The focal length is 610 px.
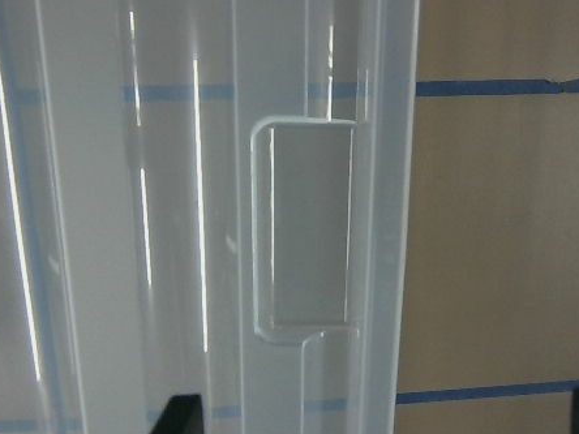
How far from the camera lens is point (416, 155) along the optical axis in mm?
409

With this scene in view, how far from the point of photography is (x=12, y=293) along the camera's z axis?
17.00 inches

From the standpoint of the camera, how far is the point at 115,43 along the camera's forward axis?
378 mm

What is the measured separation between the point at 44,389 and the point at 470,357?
0.32 m

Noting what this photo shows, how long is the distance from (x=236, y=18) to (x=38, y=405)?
0.31 metres

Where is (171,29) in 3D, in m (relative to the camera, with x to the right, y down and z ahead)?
(-0.073, -0.116, 0.376)

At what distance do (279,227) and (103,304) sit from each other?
0.439ft

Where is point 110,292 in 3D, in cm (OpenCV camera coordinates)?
(-12.3, 5.2, 43.5)

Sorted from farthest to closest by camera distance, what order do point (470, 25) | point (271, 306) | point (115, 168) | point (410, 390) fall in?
point (410, 390)
point (271, 306)
point (115, 168)
point (470, 25)

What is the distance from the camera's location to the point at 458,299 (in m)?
0.45

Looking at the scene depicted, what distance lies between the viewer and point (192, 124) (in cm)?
39.6

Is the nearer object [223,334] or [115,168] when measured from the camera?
[115,168]

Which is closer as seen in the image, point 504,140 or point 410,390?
point 504,140

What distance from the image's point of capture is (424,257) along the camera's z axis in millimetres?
434

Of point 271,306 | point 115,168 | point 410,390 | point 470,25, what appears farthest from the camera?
point 410,390

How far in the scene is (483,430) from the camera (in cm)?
48.8

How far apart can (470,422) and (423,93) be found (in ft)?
0.89

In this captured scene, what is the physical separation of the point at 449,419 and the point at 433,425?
14 millimetres

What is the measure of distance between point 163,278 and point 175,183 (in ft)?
0.23

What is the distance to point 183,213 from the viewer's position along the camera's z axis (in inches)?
16.41

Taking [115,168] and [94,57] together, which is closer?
[94,57]

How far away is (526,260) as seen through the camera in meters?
0.44

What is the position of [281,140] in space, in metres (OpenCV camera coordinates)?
(-0.006, -0.051, 0.402)
